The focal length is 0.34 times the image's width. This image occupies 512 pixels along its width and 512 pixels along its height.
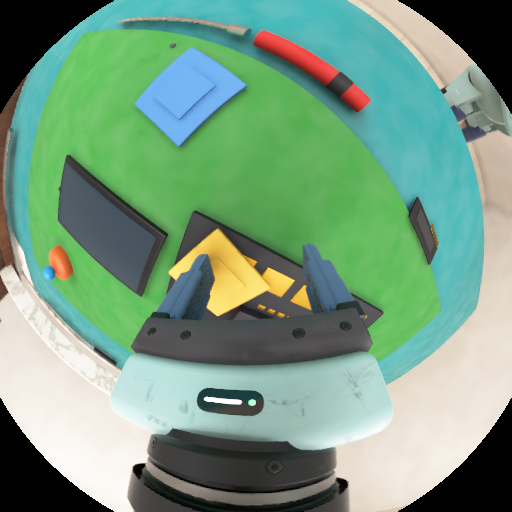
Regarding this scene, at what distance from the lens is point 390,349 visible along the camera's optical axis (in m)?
0.289

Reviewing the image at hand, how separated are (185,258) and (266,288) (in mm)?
91

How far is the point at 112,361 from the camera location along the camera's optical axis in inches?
15.42

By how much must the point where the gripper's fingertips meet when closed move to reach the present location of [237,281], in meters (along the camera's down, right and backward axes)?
(0.020, -0.019, -0.026)

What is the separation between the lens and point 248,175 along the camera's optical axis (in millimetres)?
147

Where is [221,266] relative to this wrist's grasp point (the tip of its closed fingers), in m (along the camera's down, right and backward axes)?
(0.004, -0.034, -0.018)

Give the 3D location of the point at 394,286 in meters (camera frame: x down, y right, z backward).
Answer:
(0.045, 0.203, -0.200)

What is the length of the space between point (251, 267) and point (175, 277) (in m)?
0.089

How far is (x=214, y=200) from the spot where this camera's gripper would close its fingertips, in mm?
71

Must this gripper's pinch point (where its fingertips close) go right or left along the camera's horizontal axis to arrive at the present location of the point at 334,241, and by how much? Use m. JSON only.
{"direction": "right", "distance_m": 0.083}

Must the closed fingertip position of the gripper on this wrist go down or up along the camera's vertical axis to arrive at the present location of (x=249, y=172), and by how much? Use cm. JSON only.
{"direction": "up", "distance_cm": 8.1}

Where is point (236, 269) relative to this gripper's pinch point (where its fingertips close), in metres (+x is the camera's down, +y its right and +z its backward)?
(0.007, -0.020, -0.022)

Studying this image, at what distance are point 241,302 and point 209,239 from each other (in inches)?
3.25

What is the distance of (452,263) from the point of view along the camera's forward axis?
18.6cm

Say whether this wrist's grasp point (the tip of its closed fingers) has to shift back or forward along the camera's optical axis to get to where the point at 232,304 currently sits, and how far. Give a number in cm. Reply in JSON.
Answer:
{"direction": "forward", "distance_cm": 4.6}

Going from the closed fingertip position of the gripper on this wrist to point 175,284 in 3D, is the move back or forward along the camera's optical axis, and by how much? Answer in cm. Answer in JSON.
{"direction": "back", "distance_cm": 4.2}

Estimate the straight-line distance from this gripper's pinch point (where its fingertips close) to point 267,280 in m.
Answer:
0.041

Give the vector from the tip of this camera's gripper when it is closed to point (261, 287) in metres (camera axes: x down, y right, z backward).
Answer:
(0.027, 0.006, -0.032)

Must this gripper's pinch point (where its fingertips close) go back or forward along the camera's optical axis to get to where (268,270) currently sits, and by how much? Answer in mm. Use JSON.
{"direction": "forward", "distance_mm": 27}

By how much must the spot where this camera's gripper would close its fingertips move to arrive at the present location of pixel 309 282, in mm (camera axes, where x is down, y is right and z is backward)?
(13, 39, 29)
